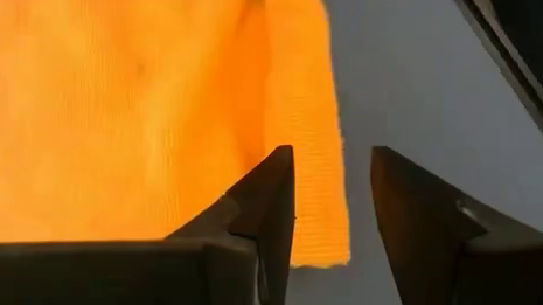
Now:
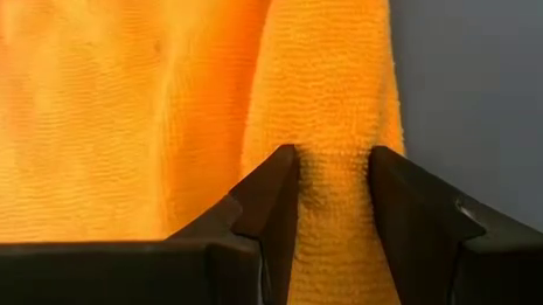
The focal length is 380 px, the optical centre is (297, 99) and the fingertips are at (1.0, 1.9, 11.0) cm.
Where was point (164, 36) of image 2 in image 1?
[148, 60]
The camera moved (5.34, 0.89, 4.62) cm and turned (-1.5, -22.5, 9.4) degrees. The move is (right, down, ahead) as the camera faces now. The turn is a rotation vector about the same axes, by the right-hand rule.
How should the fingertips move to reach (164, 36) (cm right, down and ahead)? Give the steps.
Match in image 1: (148, 60)
Lens distortion: small
With the camera's turn undone = (148, 60) rotated by (1.5, 22.5, -9.4) degrees = (299, 64)
Disparity in x = 299 - 164 = 135 px
Pixels from centre = 299 - 297 = 2 px
Depth = (focal length × move right - pixels from centre × move ahead) / disparity = (380 × 5.34 - 2 × 4.62) / 135 = (2029.2 - 9.24) / 135 = 2019.96 / 135 = 15.0 cm
Right of the camera = (x - centre x) × depth / focal length = (164 - 297) × 15.0 / 380 = -5.2 cm
Down from the camera = (y - centre y) × depth / focal length = (36 - 99) × 15.0 / 380 = -2.5 cm
From the fingertips = (right, down, depth) - fingertips = (-5.2, -2.5, 15.0) - (1.0, 1.9, 11.0) = (-6.2, -4.4, 4.0) cm
Would closing now pinch that exact spot? no
